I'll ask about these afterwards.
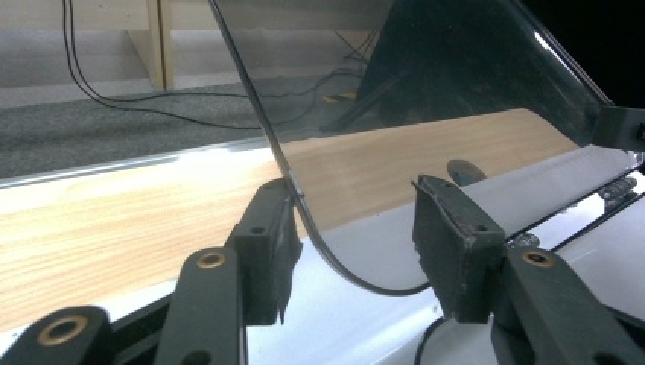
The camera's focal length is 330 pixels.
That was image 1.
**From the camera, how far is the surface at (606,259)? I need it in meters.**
0.278

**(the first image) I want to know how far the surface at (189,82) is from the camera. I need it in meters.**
1.362

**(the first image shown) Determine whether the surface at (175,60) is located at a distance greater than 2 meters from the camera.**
no

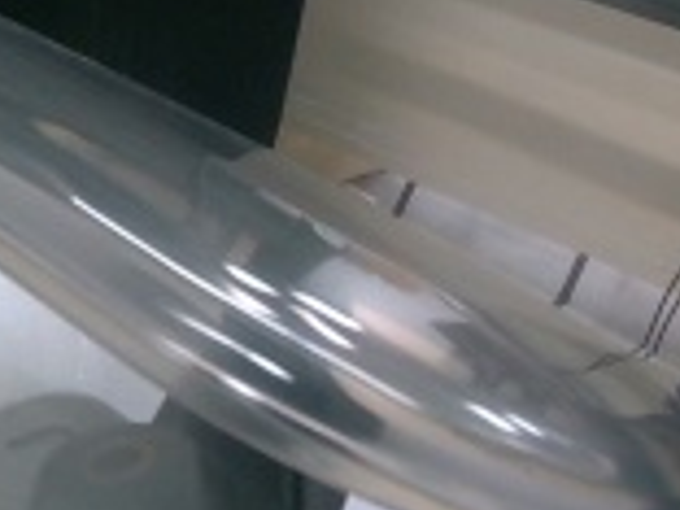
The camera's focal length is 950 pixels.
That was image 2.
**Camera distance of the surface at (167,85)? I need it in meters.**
1.505

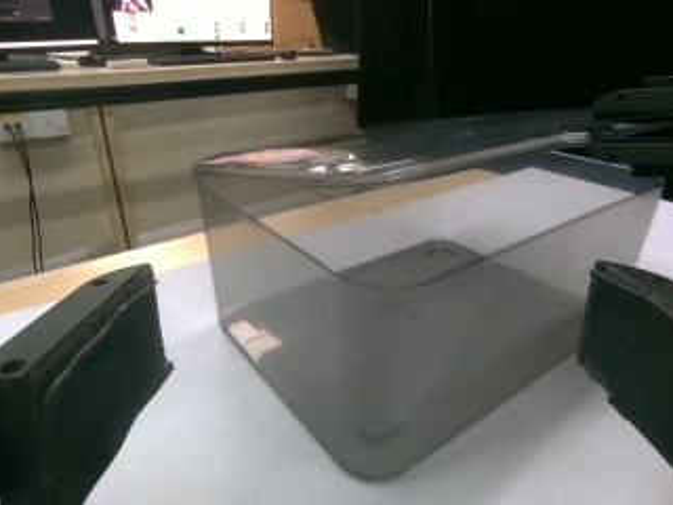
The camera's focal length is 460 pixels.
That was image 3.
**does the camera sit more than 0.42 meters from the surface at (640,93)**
no

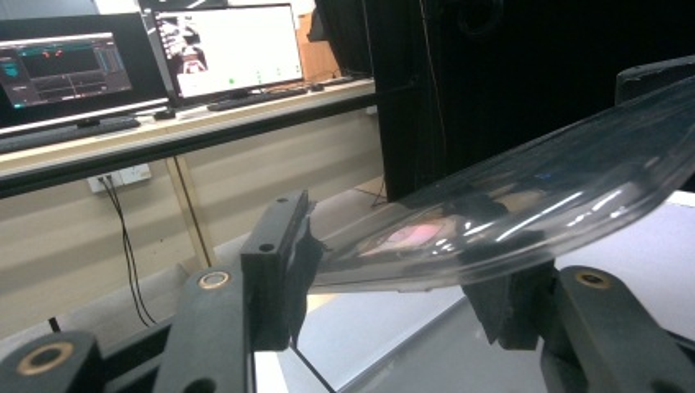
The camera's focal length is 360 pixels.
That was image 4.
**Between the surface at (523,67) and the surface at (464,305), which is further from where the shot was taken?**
surface at (523,67)

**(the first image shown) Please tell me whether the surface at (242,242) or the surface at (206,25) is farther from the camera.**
surface at (206,25)

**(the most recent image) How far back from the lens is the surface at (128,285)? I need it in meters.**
1.212

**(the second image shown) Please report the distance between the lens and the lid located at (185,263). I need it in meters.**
0.085

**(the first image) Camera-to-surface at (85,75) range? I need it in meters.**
1.217

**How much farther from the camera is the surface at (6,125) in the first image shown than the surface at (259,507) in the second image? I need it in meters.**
0.924

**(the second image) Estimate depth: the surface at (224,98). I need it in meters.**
1.439

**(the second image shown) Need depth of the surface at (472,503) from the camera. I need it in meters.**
0.077

